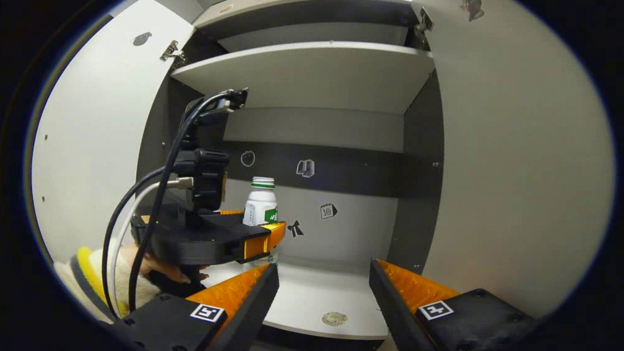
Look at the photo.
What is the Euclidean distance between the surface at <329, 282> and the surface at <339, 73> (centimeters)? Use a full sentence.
The distance separating the surface at <329, 282> and the surface at <339, 73> is roughly 44.8 cm.
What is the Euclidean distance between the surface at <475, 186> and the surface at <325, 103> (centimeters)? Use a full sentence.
The distance separating the surface at <475, 186> and the surface at <325, 103> is roughly 38.6 cm.
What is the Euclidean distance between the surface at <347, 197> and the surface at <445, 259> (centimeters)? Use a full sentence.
The distance separating the surface at <347, 197> and the surface at <445, 259> is roughly 30.7 cm.
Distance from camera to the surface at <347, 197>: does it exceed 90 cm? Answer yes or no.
no
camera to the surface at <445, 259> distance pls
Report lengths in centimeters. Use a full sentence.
From the viewpoint of this photo, the surface at <445, 259> is 12.5 cm away.
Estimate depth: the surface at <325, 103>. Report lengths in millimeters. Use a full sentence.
The estimated depth of the surface at <325, 103> from the camera is 425 mm.
